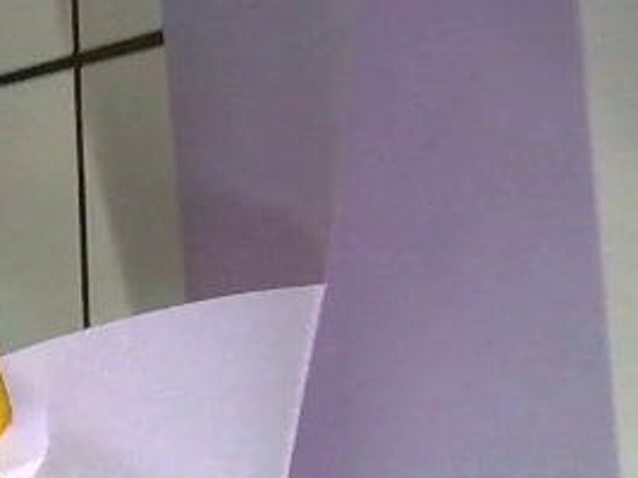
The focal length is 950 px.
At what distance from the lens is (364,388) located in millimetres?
161

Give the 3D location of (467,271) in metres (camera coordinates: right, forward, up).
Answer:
(0.022, 0.142, -0.005)

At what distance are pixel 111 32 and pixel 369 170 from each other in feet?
0.306

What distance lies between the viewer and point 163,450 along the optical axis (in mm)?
170

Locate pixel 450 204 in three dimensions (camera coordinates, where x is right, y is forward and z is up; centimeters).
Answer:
(2.0, 14.4, 0.5)

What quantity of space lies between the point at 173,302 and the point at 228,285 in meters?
0.022

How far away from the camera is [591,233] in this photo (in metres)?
0.126

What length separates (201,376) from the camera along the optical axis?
0.553 feet

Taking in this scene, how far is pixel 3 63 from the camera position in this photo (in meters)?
0.270

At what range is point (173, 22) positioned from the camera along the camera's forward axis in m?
0.200

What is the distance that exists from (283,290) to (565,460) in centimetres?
5.9

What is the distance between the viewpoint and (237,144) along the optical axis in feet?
0.604

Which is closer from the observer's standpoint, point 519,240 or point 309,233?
point 519,240

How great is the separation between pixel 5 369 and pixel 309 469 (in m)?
0.057

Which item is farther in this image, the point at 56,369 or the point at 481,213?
the point at 56,369

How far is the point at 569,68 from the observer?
127 millimetres

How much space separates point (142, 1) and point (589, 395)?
13.3cm

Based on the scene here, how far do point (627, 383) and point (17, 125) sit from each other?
0.197 meters

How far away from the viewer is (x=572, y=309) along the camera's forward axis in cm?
12.9

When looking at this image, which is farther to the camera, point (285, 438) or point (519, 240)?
point (285, 438)

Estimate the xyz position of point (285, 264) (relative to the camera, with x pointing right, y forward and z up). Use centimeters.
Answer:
(-0.6, 17.5, -0.5)
